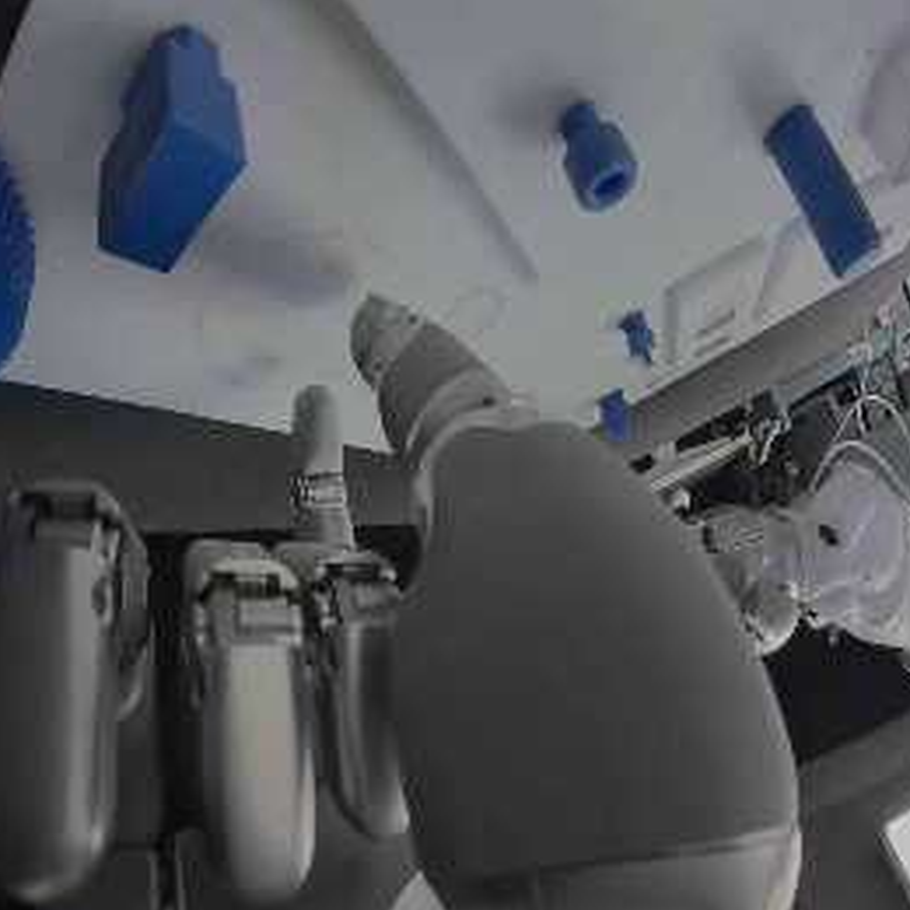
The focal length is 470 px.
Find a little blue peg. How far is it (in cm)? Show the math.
Location: (596, 159)
Edge pixels: (569, 106), (616, 200)
Size in the image = sqrt((616 - 569)^2 + (200 - 106)^2) = 105 px
Real size: about 1.7 cm
Distance from the camera = focal length * real size / size in the image = 470 * 1.7 / 105 = 7.6 cm
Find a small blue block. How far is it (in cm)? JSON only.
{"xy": [166, 145], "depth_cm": 4.6}
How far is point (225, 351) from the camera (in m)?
0.129
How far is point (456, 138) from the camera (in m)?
0.076
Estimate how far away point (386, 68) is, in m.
0.072
